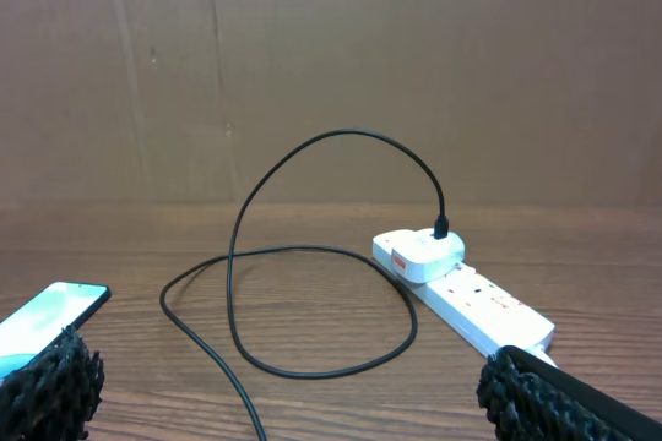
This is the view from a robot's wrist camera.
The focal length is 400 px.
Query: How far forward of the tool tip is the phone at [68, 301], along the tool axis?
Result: 26.1 centimeters more.
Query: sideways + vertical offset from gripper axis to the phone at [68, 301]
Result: The gripper should go 24.1 centimeters to the left and 17.6 centimeters down.
